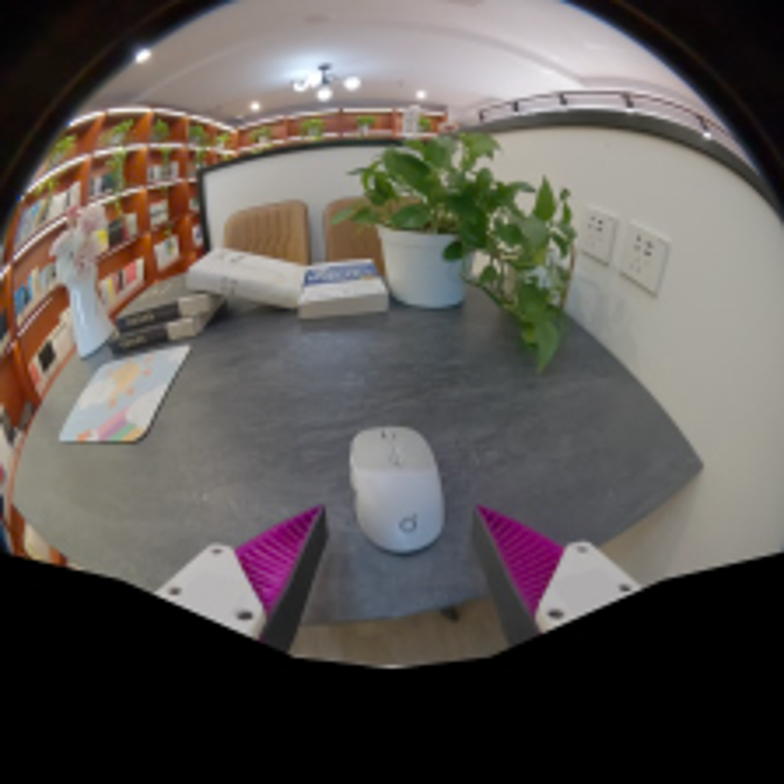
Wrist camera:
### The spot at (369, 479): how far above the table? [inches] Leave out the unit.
1.4

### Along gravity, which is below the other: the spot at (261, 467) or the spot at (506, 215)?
spot at (261, 467)

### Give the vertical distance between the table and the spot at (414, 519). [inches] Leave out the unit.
0.9

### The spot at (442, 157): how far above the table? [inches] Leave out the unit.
9.6

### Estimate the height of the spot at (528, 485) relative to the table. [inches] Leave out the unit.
0.0

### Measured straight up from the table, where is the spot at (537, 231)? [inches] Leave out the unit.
6.5

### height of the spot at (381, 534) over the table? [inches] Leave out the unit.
0.6

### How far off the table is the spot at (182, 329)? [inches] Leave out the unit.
0.7

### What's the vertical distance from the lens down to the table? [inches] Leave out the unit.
8.2

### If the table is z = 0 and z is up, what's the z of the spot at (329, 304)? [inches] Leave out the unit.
0.8

